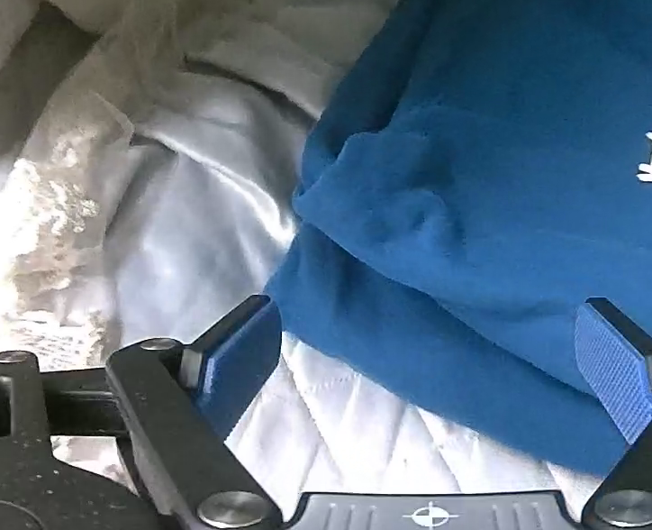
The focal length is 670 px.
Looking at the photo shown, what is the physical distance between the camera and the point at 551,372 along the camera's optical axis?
0.789 feet

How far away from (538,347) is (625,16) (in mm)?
279

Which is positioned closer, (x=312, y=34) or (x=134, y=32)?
(x=134, y=32)

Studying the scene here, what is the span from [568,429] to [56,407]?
8.36 inches

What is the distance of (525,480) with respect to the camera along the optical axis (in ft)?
0.887

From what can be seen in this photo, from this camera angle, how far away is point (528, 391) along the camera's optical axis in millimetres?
249

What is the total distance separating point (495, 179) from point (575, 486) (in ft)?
0.468

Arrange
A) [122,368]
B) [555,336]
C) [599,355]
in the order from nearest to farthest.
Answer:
1. [122,368]
2. [599,355]
3. [555,336]

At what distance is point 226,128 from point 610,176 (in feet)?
0.605

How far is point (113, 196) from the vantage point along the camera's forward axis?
280 millimetres

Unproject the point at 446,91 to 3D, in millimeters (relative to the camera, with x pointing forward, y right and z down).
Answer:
(298, 55, -81)

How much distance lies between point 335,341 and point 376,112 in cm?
10.1

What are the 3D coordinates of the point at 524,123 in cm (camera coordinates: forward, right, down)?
(30.2, 9.5, -6.7)

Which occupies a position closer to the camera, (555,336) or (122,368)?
(122,368)

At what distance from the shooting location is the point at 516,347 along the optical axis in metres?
0.238

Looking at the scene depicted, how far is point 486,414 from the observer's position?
25.5cm

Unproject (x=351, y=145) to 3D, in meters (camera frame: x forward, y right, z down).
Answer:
(0.243, 0.009, -0.044)

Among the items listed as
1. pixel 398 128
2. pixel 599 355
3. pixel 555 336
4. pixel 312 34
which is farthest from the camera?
pixel 312 34

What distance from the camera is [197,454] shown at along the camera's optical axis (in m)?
0.078

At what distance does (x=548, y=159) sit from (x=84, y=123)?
0.210 meters

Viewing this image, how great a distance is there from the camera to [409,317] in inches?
9.94

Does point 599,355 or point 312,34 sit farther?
point 312,34

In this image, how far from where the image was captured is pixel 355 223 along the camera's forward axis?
0.751 ft
